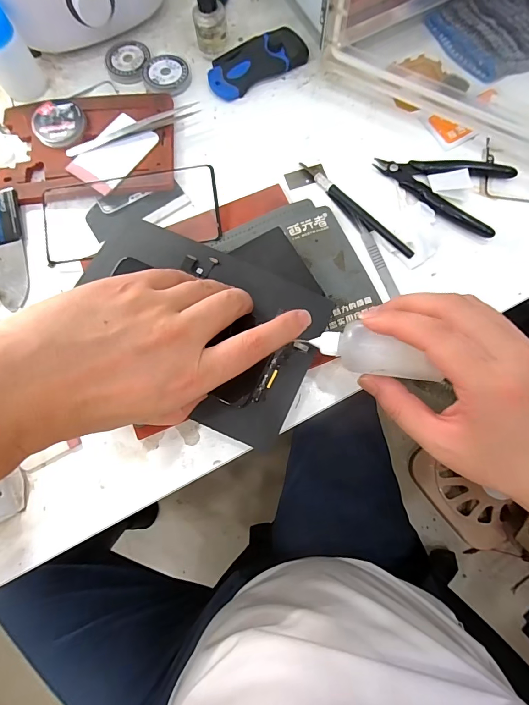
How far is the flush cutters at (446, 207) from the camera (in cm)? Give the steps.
Edges: (372, 164), (516, 175)
Physical span across the view ≈ 13.2 cm
Span in the image = √((516 - 372)² + (175 - 164)²) = 144 px
Focal length ≈ 350 px
Distance from the camera = focal length × physical span / span in the image = 350 × 13.2 / 144 = 32.1 cm
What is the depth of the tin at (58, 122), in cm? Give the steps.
Edges: (31, 125), (86, 125)
Physical span across the view ≈ 5.4 cm
Span in the image = 86 - 31 = 55 px
Distance from the camera = focal length × physical span / span in the image = 350 × 5.4 / 55 = 34.4 cm
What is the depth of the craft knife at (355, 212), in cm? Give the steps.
Edges: (299, 162), (411, 258)
Physical span across the view ≈ 13.2 cm
Span in the image = √((411 - 299)² + (258 - 162)²) = 148 px
Distance from the camera = focal length × physical span / span in the image = 350 × 13.2 / 148 = 31.2 cm
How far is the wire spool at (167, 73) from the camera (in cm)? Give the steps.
Edges: (142, 75), (191, 75)
Physical span across the view ≈ 5.0 cm
Span in the image = 191 - 142 = 49 px
Distance from the camera = focal length × physical span / span in the image = 350 × 5.0 / 49 = 35.7 cm
